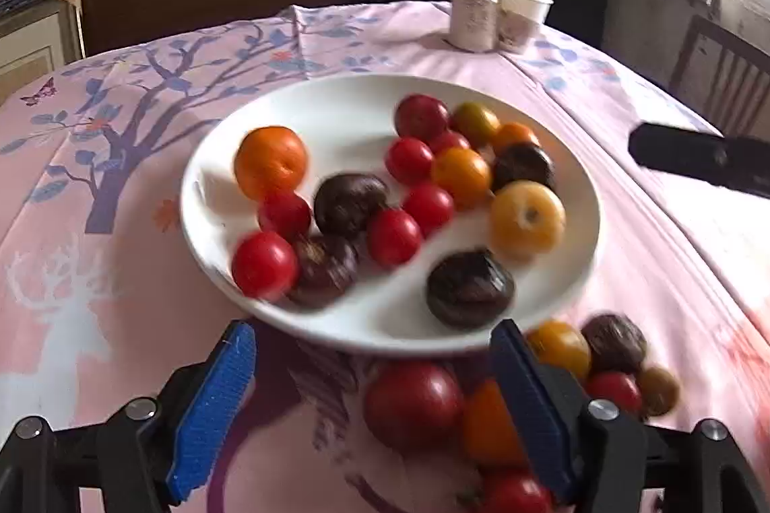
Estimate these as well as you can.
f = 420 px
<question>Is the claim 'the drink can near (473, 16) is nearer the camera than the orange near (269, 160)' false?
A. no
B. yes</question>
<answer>B</answer>
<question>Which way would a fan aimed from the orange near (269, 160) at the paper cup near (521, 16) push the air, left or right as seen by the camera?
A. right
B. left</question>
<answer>A</answer>
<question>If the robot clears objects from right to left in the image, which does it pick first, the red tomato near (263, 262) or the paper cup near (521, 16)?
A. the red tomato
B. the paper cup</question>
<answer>B</answer>
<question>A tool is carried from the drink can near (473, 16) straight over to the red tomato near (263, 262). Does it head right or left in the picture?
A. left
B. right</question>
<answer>A</answer>
